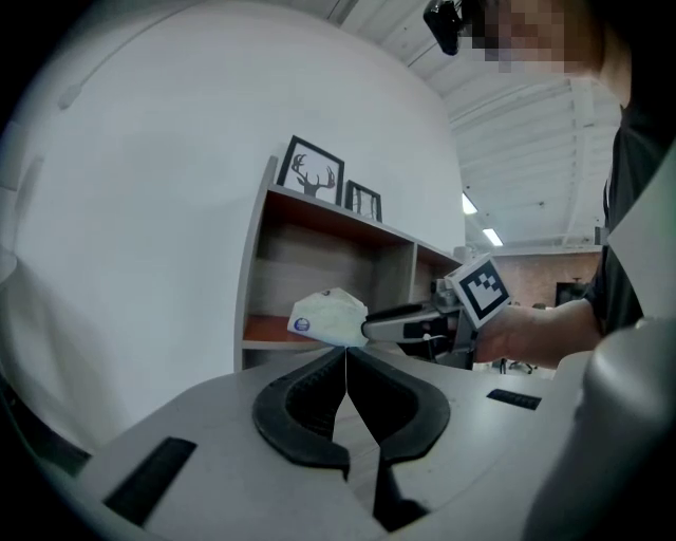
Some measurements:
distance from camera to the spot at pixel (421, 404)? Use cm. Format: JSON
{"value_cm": 4.3}
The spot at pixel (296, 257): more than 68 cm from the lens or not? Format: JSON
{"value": false}
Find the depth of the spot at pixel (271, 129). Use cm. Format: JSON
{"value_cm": 29.7}
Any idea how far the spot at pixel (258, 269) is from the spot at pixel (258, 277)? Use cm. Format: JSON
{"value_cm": 1.5}
